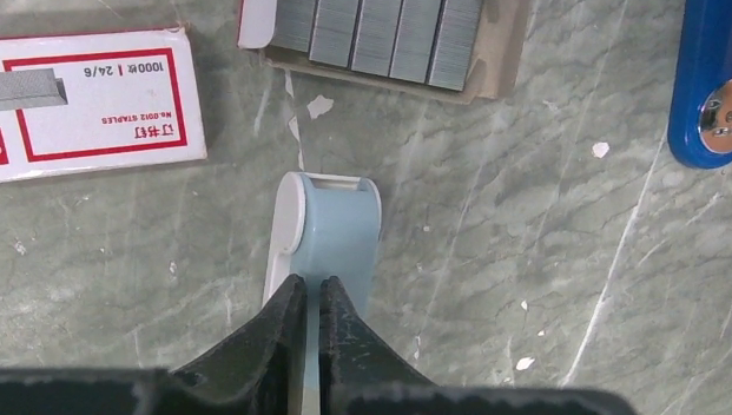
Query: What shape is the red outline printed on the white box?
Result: Rectangular
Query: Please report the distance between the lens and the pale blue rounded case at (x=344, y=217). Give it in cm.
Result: 14.8
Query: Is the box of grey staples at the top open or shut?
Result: Open
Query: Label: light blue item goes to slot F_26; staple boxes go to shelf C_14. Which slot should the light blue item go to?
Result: The light blue item should go to slot F_26.
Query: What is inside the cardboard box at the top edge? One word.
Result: Staples
